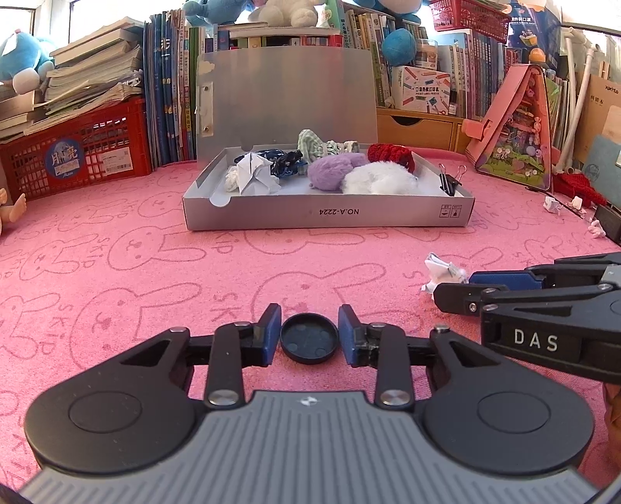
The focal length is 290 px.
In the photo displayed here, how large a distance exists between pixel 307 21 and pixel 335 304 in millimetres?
522

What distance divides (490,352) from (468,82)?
67.7 centimetres

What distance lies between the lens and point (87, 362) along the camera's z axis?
0.133m

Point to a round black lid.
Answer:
(309, 338)

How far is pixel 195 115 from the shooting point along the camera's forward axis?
1.431 ft

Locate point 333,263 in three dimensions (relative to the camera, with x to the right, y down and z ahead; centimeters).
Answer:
(1.9, 1.6, 23.4)

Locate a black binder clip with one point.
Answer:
(450, 180)

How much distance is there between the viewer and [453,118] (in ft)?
1.772

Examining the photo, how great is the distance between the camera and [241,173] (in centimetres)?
30.8

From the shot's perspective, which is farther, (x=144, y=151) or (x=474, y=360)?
(x=144, y=151)

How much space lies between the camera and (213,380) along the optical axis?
65mm

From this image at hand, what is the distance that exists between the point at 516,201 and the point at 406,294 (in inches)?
13.20

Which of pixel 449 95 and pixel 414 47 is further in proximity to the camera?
pixel 449 95

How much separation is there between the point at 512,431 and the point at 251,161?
31.7cm

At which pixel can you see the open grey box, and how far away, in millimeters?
[328,213], 272 millimeters

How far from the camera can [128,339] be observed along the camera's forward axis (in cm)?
15.5

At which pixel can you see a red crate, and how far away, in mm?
[73,159], 400 mm

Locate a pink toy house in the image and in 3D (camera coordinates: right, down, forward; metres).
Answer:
[516, 135], at (0.403, -0.212, 0.434)

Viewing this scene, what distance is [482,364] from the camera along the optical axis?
0.238 feet

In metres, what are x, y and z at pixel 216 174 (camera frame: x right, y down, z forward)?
(-0.129, -0.096, 0.377)

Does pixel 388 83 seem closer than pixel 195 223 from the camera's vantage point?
No

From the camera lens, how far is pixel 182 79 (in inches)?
16.41
